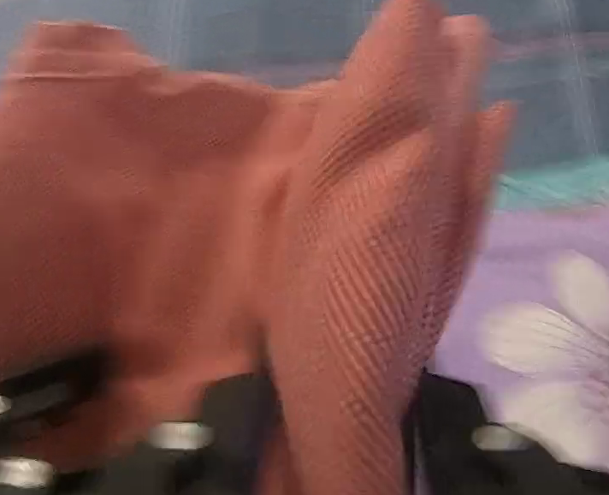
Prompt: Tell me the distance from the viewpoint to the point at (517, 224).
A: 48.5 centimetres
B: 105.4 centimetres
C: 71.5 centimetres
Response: A

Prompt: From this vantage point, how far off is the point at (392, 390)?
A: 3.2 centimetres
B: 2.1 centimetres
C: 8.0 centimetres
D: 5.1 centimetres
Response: C

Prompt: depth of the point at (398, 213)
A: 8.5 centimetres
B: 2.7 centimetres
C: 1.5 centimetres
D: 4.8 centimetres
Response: A

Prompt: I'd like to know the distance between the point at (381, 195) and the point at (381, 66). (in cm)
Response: 2.5 centimetres

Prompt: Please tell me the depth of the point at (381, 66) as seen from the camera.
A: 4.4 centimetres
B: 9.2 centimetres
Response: B

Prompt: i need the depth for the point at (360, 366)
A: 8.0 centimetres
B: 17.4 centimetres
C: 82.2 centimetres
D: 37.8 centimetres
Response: A

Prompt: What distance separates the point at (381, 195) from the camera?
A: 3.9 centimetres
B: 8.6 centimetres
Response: B

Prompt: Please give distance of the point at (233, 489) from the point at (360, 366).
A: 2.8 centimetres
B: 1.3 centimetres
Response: A

